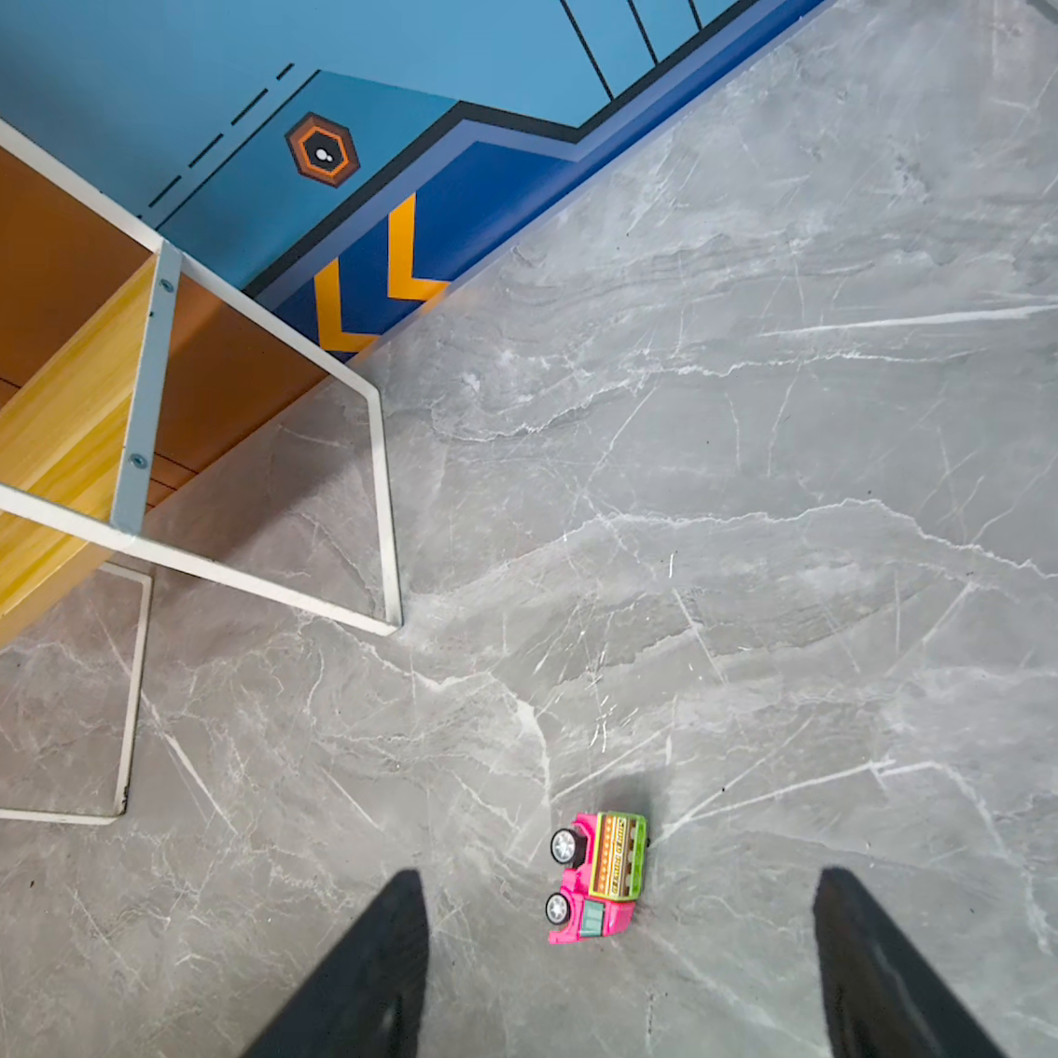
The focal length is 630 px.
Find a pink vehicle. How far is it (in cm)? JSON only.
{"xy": [600, 849], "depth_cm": 25.6}
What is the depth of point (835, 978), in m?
0.085
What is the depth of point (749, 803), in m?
0.260
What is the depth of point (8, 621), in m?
0.291
